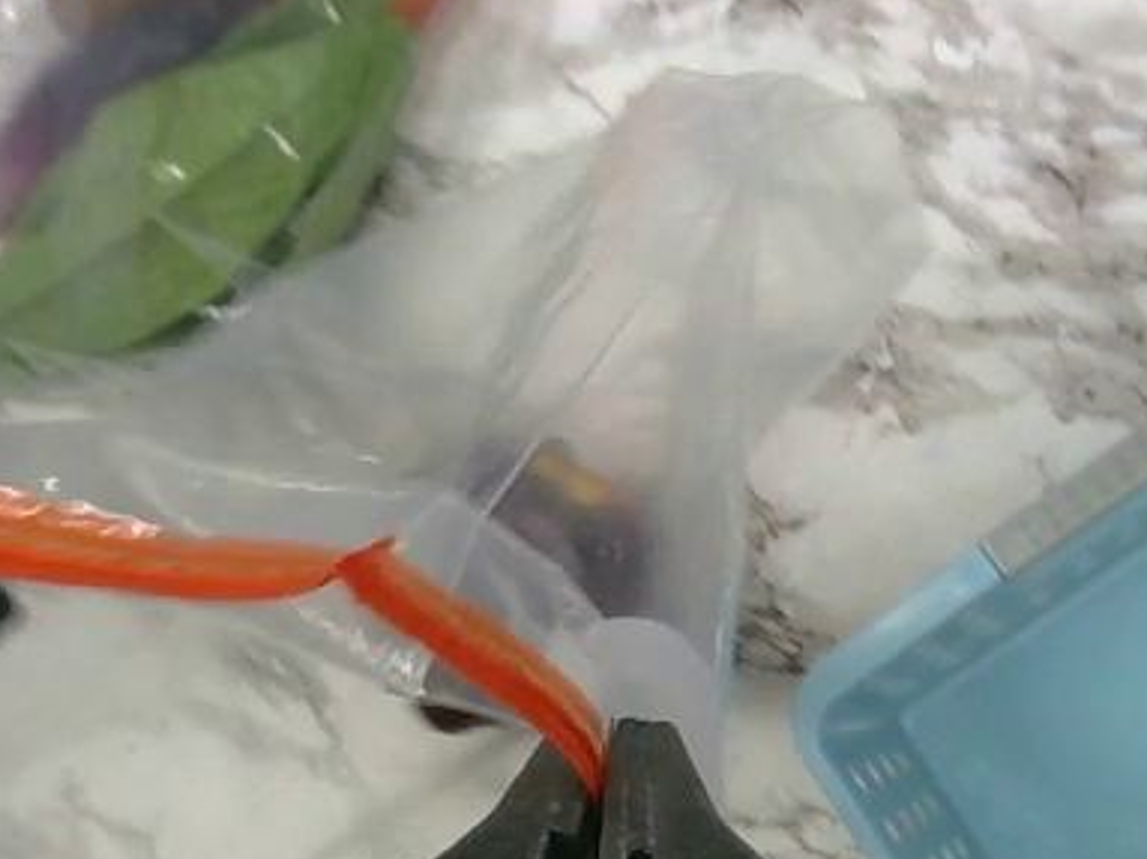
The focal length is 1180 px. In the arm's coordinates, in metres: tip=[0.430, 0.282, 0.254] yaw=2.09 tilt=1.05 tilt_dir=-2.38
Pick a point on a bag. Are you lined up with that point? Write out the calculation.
Bag: at (169, 55)
Where the gripper would land, going straight down: (903, 733)
Offset right in the picture ≈ -0.228 m
Offset up in the picture ≈ 0.229 m
Picture right, in the arm's axes = (cos(yaw), sin(yaw)) = (cos(2.09), sin(2.09)) = (-0.496, 0.868)
Picture up, in the arm's axes = (-sin(yaw), cos(yaw)) = (-0.868, -0.496)
Move = offset right * picture right + offset up * picture up = -0.228 * (-0.496, 0.868) + 0.229 * (-0.868, -0.496) = (-0.086, -0.311) m
Goal = tip + move = (0.430, 0.282) + (-0.086, -0.311) = (0.344, -0.029) m
Distance to move = sqrt((-0.086)^2 + (-0.311)^2) = 0.323 m
Lined up (within 0.02 m)? 0.323 >= 0.02, so no
